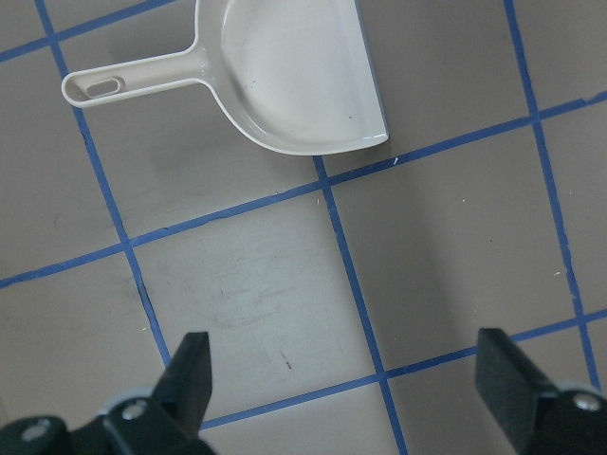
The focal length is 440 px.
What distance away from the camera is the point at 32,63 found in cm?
48.3

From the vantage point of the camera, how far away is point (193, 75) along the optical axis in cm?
43.9

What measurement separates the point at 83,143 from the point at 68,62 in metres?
0.088

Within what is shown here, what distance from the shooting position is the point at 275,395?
53.6 centimetres

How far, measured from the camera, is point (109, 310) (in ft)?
1.719

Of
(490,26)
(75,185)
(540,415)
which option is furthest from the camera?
(75,185)

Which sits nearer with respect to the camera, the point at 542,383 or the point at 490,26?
the point at 542,383

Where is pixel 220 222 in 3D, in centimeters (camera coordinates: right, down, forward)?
(-10.3, -0.5, 50.6)

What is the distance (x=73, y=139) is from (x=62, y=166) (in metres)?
0.033

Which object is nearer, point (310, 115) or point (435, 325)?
point (310, 115)

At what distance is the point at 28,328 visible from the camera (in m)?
0.529

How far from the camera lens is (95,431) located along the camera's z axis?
9.6 cm

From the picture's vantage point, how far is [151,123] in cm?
49.1

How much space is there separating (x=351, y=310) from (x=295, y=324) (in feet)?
0.223

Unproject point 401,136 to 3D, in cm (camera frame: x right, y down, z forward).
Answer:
(10.0, -10.0, 48.8)

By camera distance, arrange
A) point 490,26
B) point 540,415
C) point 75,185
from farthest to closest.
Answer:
point 75,185 → point 490,26 → point 540,415

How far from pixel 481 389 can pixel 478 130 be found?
1.326ft

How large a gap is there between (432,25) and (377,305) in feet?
1.032

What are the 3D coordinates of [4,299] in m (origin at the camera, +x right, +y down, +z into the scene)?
(-0.364, 0.086, 0.524)

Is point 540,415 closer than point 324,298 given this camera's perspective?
Yes

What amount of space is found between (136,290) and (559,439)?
500mm

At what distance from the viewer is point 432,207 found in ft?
1.637

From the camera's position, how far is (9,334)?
0.530 metres
